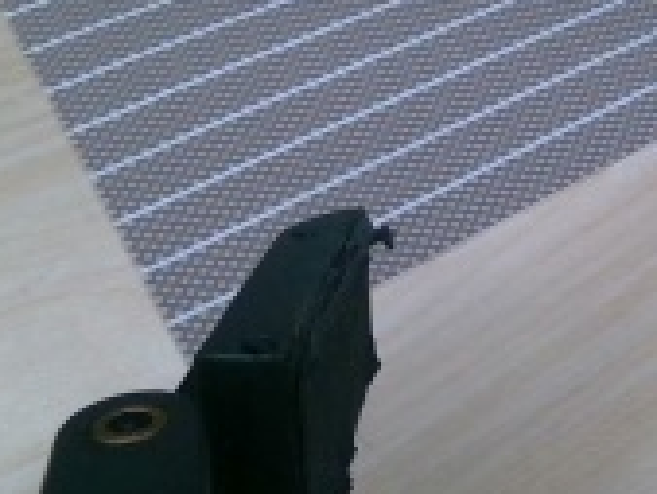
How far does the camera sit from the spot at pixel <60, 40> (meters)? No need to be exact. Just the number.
0.20

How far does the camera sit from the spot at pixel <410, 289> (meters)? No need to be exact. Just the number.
0.17

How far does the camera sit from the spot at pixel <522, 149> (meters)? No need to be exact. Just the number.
0.18

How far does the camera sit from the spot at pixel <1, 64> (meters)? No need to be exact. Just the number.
0.20

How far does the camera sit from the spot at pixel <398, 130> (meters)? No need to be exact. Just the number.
0.18

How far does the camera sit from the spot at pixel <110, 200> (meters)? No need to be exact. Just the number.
0.18

